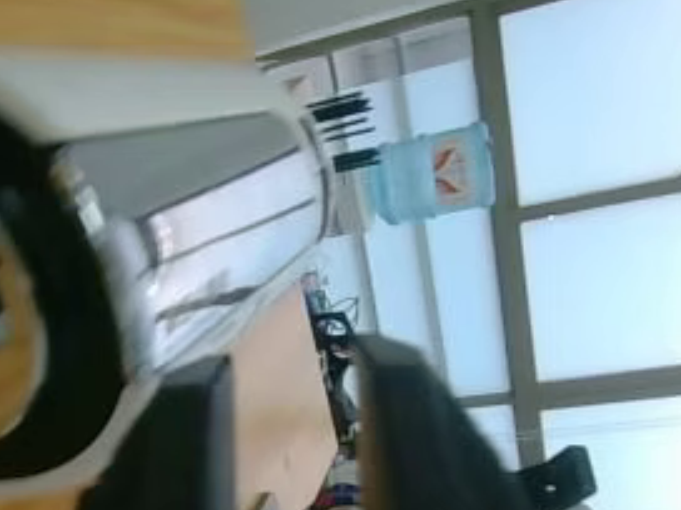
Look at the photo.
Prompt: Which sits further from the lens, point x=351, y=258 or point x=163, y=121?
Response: point x=351, y=258

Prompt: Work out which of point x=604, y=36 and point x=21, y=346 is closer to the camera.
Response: point x=21, y=346

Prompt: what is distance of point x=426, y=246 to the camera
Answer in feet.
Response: 7.8

